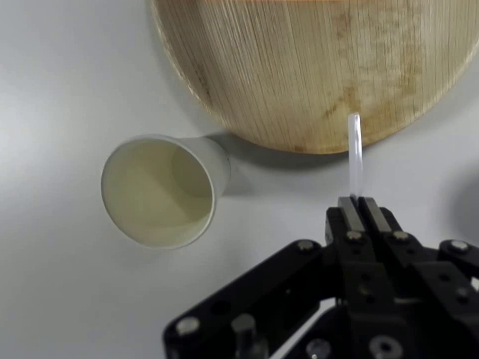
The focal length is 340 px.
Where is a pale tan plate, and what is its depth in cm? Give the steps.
Pixel: (287, 64)
Opposite edges: (181, 76), (458, 76)
Apparent span = 458 - 181 = 277 px
Physical span: about 20.7 cm
Depth = focal length * physical span / apparent span = 340 * 20.7 / 277 = 25.4 cm
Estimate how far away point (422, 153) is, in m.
0.29
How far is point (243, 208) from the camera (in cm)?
31.3
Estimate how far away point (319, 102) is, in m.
0.28
